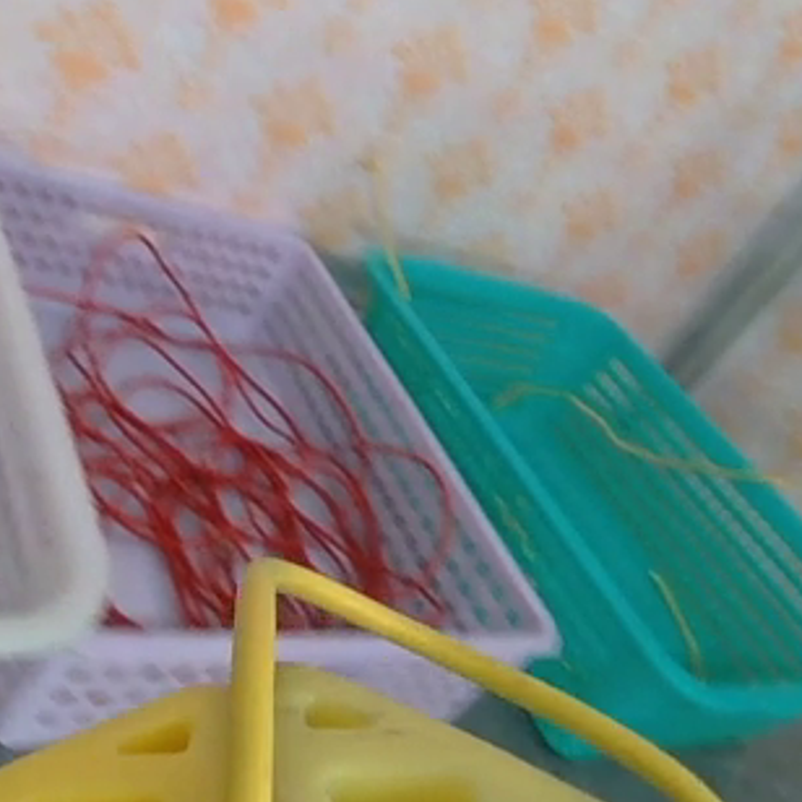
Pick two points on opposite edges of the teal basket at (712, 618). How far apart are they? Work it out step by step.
Actual size ~ 32.6 cm
Opposite edges: (370, 277), (785, 720)
Size in the image = sqrt((785 - 370)**2 + (720 - 277)**2) = 607 px
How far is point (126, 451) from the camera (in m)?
0.55
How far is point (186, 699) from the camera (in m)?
0.08
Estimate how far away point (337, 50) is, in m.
0.62
